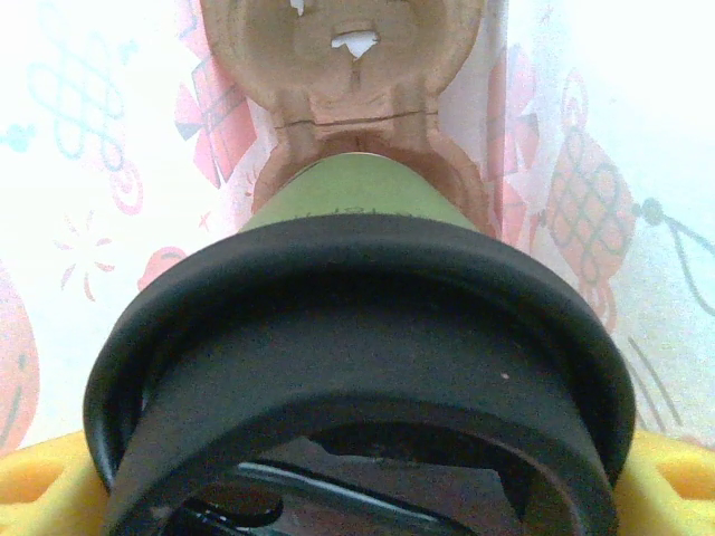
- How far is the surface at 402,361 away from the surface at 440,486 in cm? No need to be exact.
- About 3 cm
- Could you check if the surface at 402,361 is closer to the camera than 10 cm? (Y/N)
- Y
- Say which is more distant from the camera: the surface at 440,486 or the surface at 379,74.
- The surface at 379,74
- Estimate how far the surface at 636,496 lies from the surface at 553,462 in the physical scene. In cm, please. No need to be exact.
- About 2 cm
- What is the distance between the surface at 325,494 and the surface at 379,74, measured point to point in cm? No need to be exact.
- About 17 cm
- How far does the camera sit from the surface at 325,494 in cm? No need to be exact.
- About 7 cm
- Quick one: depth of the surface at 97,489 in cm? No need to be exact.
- About 7 cm
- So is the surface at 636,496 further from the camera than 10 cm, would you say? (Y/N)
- N
